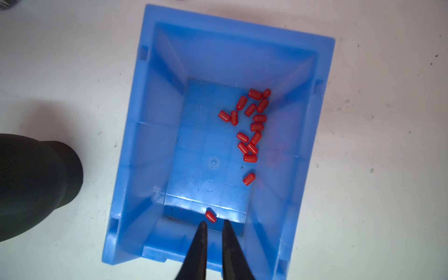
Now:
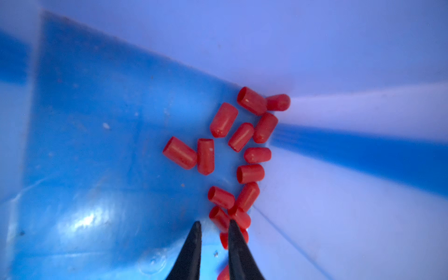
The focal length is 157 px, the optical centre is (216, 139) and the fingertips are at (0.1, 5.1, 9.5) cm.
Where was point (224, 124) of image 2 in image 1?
[240, 103]
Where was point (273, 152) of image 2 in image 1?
[266, 115]
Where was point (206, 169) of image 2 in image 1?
[234, 122]
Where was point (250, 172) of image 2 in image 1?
[255, 125]
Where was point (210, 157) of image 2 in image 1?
[235, 117]
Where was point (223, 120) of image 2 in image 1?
[239, 101]
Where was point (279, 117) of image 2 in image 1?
[268, 99]
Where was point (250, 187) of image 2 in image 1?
[256, 133]
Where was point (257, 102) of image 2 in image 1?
[255, 94]
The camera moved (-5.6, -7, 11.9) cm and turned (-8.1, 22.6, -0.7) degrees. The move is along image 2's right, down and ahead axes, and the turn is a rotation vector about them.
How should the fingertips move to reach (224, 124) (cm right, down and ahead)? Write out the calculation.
Match in image 1: (240, 103)
Lens distortion: small
Corrected for the turn = (240, 103) rotated by (8.1, -22.6, 0.7) degrees = (177, 77)
Shift in x = 177 - 224 = -47 px
Pixels from centre = 177 - 216 = -39 px
Depth = (focal length * move right - pixels from centre * move ahead) / shift = (157 * (-5.6) - (-39) * 11.9) / (-47) = (-879.2 - (-464.1)) / (-47) = -415.1 / (-47) = 8.8 cm
Right of the camera = (x - centre x) * depth / focal length = (224 - 216) * 8.8 / 157 = 0.4 cm
Down from the camera = (y - centre y) * depth / focal length = (124 - 139) * 8.8 / 157 = -0.8 cm
Offset = (right, down, depth) - fingertips = (0.4, -0.8, 8.8) - (0.1, 5.1, 9.5) = (0.3, -5.9, -0.7) cm
Between the fingers? no
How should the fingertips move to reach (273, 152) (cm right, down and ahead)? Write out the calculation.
Match in image 1: (266, 115)
Lens distortion: small
Corrected for the turn = (266, 115) rotated by (8.1, -22.6, 0.7) degrees = (203, 93)
Shift in x = 203 - 273 = -70 px
Pixels from centre = 203 - 216 = -13 px
Depth = (focal length * move right - pixels from centre * move ahead) / shift = (157 * (-5.6) - (-13) * 11.9) / (-70) = (-879.2 - (-154.7)) / (-70) = -724.5 / (-70) = 10.3 cm
Right of the camera = (x - centre x) * depth / focal length = (273 - 216) * 10.3 / 157 = 3.7 cm
Down from the camera = (y - centre y) * depth / focal length = (152 - 139) * 10.3 / 157 = 0.9 cm
Offset = (right, down, depth) - fingertips = (3.7, 0.9, 10.3) - (0.1, 5.1, 9.5) = (3.6, -4.2, 0.8) cm
Between the fingers? no
